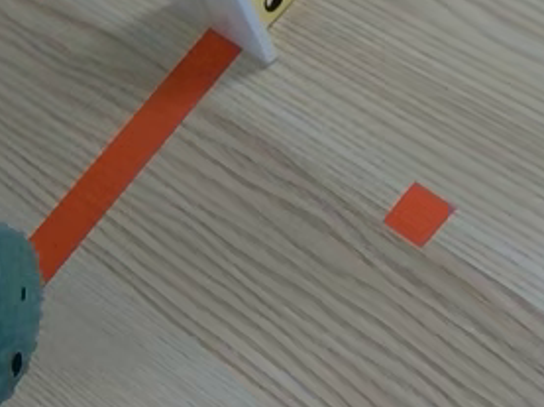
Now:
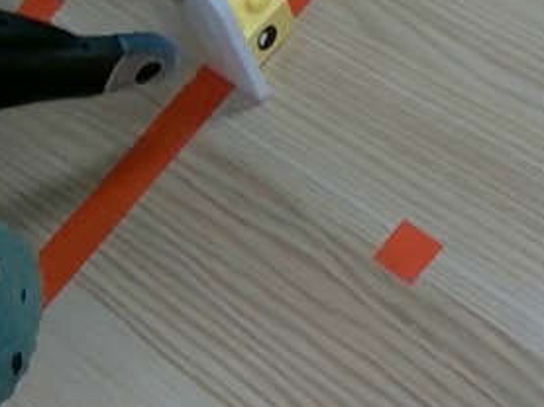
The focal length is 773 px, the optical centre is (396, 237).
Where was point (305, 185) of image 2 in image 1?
[314, 149]
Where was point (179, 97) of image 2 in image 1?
[185, 60]
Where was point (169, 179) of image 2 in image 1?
[176, 144]
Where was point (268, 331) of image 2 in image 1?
[278, 296]
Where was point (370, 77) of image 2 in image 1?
[378, 38]
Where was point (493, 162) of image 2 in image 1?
[506, 123]
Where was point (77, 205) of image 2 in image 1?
[83, 171]
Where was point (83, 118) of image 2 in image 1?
[87, 84]
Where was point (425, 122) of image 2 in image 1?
[435, 83]
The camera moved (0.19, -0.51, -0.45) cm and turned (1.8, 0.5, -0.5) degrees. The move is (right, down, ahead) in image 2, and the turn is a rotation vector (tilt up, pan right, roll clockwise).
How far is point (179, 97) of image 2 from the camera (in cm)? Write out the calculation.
In image 1: (185, 60)
Lens distortion: small
With the camera's turn undone = (185, 60) rotated by (-1.8, -0.5, 0.5) degrees = (181, 83)
Disparity in y = 83 − 97 = -14 px
Pixels from centre = 83 − 237 = -154 px
Depth = (focal length × move down − pixels from centre × move ahead) / disparity = (773 × (-0.51) − (-154) × (-0.45)) / (-14) = (-394.23 − 69.3) / (-14) = -463.53 / (-14) = 33.1 cm
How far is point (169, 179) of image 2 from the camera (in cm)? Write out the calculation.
In image 1: (176, 144)
Lens distortion: small
With the camera's turn undone = (176, 144) rotated by (-1.8, -0.5, 0.5) degrees = (170, 166)
Disparity in y = 166 − 179 = -13 px
Pixels from centre = 166 − 237 = -71 px
Depth = (focal length × move down − pixels from centre × move ahead) / disparity = (773 × (-0.51) − (-71) × (-0.45)) / (-13) = (-394.23 − 31.95) / (-13) = -426.18 / (-13) = 32.8 cm
